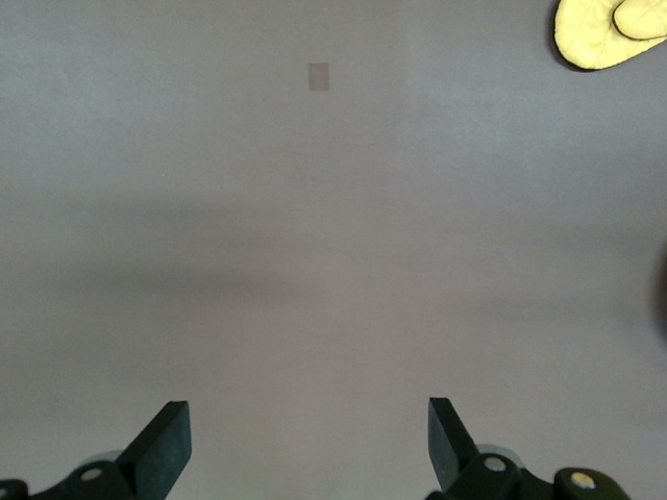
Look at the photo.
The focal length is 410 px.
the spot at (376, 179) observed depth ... 494 millimetres
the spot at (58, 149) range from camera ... 485 millimetres
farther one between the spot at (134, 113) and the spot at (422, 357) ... the spot at (422, 357)
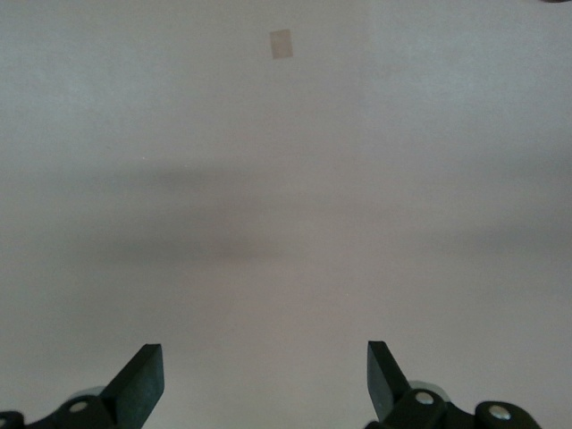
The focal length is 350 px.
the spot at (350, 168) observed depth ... 434 millimetres
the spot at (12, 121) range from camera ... 439 millimetres
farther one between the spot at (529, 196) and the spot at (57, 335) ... the spot at (57, 335)
